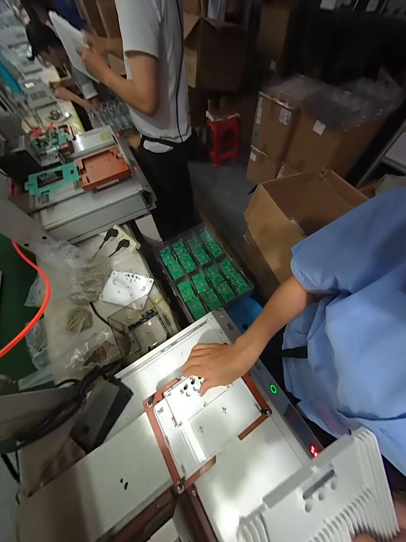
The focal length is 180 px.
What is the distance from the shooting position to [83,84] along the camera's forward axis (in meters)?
1.332

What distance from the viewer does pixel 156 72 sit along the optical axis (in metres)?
0.612

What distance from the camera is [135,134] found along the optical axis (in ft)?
3.633

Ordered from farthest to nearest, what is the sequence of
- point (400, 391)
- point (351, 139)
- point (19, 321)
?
1. point (351, 139)
2. point (19, 321)
3. point (400, 391)

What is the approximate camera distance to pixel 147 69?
582mm

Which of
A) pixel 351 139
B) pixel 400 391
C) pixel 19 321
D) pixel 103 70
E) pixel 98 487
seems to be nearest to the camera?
pixel 400 391

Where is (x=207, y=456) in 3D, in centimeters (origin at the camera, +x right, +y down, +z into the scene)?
(0.9, 34.5, 33.7)

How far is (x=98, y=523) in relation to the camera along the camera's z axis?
32.6cm

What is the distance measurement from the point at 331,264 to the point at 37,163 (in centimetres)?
105.0

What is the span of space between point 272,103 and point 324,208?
2.586 feet

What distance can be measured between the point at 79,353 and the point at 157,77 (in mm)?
910

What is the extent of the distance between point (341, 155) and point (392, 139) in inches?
13.68

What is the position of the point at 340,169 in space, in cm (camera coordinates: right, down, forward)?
(101.0, -74.0, 132.5)

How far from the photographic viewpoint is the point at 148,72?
1.938 feet

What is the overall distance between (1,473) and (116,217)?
2.775 ft

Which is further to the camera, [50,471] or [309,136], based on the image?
[309,136]

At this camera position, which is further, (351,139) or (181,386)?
(351,139)

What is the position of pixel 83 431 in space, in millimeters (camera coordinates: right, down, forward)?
(-272, 364, 410)

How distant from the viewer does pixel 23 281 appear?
33.16 inches

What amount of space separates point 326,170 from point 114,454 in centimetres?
129.1

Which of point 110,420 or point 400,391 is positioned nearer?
point 400,391

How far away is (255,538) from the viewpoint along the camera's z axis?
16.3 centimetres

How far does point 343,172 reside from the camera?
1.357 m
